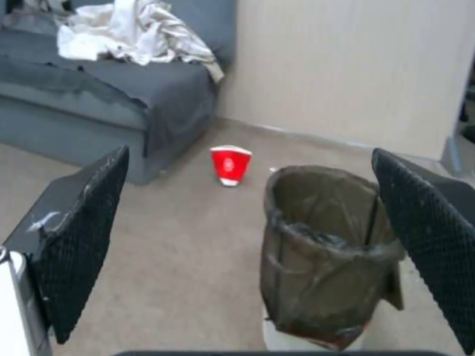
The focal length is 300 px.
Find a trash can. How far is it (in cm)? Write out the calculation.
Position in the image: (332, 252)
Opposite edges: (261, 254), (398, 262)
Apparent span = √((398 − 261)² + (262 − 254)²) = 137 px
True span ≈ 21.6 cm
Depth = focal length × true span / apparent span = 300 × 21.6 / 137 = 47.3 cm
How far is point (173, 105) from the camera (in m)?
1.033
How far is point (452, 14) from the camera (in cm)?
126.3
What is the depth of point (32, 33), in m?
1.534
